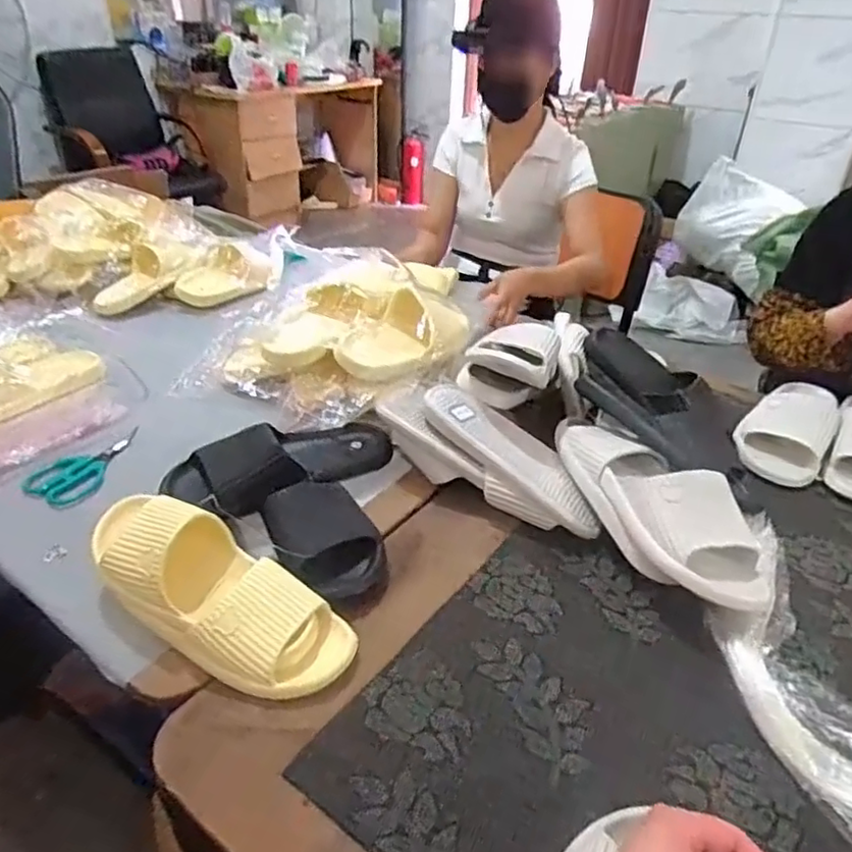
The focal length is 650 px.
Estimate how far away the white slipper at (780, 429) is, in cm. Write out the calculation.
Opposite edges: (806, 384), (766, 481)
Physical size across the view ~ 14.8 cm
Size in the image = sqrt((806 - 766)**2 + (481 - 384)**2) = 105 px
Distance = focal length * physical size / size in the image = 650 * 14.8 / 105 = 91.6 cm
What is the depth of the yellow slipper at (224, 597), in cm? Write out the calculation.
Opposite edges: (104, 512), (327, 686)
Physical size across the view ~ 25.7 cm
Size in the image = sqrt((327 - 104)**2 + (686 - 512)**2) = 283 px
Distance = focal length * physical size / size in the image = 650 * 25.7 / 283 = 59.0 cm
